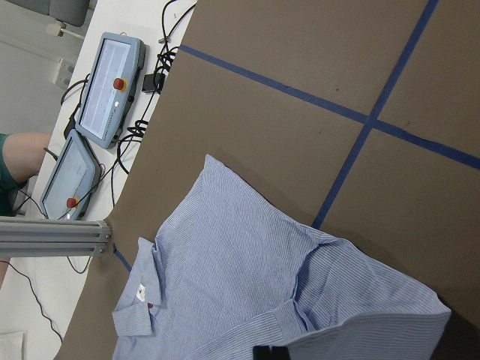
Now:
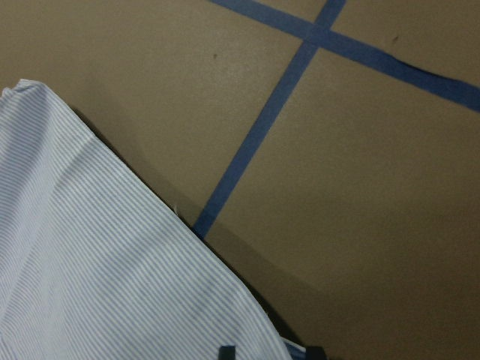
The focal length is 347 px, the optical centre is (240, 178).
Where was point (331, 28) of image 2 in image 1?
[378, 118]
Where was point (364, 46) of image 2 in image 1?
[394, 127]
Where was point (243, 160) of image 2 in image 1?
[338, 184]
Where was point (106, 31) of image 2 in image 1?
[258, 119]
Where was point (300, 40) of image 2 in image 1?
[362, 124]
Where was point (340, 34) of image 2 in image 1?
[381, 121]
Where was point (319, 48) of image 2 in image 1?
[372, 128]
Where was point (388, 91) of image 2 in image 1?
[406, 148]
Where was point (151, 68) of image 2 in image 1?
[286, 139]
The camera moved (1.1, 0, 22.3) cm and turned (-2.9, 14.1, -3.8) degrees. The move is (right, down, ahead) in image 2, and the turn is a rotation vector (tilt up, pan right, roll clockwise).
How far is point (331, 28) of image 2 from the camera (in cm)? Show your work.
Match in image 1: (378, 118)
Lens distortion: small
Corrected for the turn = (378, 118) rotated by (2.9, -14.1, 3.8) degrees = (291, 110)
Disparity in y = 110 − 28 = 82 px
Pixels from centre = 110 − 178 = -68 px
Depth = (focal length × move down − pixels from centre × move ahead) / disparity = (347 × 0 − (-68) × 22.3) / 82 = (0 − (-1516.4)) / 82 = 1516.4 / 82 = 18.5 cm
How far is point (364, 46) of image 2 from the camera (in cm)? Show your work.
Match in image 1: (394, 127)
Lens distortion: small
Corrected for the turn = (394, 127) rotated by (2.9, -14.1, 3.8) degrees = (304, 120)
Disparity in y = 120 − 46 = 74 px
Pixels from centre = 120 − 178 = -58 px
Depth = (focal length × move down − pixels from centre × move ahead) / disparity = (347 × 0 − (-58) × 22.3) / 74 = (0 − (-1293.4)) / 74 = 1293.4 / 74 = 17.5 cm
